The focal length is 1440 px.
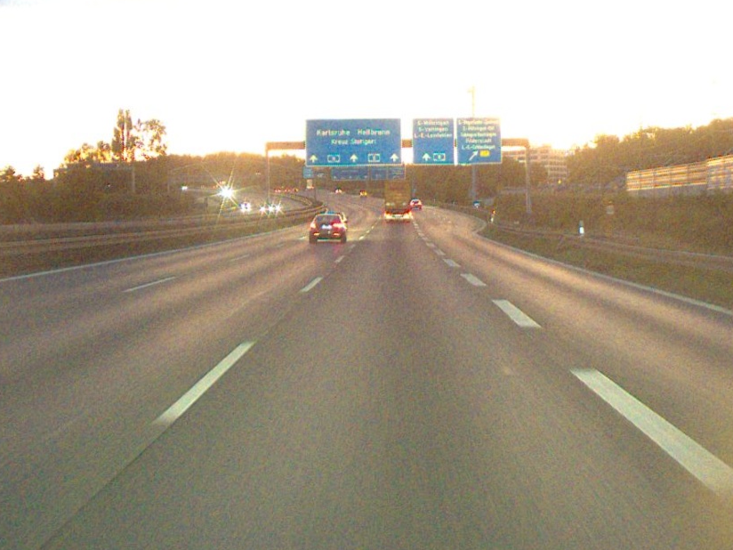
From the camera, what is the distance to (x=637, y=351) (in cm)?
1620

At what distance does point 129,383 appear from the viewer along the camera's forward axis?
42.7ft

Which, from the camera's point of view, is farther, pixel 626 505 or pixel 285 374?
pixel 285 374

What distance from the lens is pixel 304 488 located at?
316 inches

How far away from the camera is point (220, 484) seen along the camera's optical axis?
816cm

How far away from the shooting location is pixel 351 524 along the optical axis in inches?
278

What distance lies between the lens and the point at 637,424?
34.4 ft

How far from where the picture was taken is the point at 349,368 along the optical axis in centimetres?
1422

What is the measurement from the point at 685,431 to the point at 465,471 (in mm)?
2288

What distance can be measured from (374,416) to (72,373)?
3.98 m

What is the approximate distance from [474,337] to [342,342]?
5.80 feet

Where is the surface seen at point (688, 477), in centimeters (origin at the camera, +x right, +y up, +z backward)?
(189, -113, -841)

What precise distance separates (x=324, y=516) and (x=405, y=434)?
281cm

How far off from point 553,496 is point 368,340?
964 cm

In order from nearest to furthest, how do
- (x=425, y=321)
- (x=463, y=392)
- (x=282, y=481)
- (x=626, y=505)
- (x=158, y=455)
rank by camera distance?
(x=626, y=505) < (x=282, y=481) < (x=158, y=455) < (x=463, y=392) < (x=425, y=321)

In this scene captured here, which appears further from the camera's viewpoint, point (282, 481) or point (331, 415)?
point (331, 415)

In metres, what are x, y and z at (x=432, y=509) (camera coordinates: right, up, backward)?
(0.35, -1.16, -7.54)

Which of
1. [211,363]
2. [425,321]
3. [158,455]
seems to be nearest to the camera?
[158,455]

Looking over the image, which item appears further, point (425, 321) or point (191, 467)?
point (425, 321)

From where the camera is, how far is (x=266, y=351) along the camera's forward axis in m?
15.9

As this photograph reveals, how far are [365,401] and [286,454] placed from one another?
258 cm

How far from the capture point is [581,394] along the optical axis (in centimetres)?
1239

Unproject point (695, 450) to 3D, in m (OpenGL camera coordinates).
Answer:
(2.16, -1.10, -9.41)
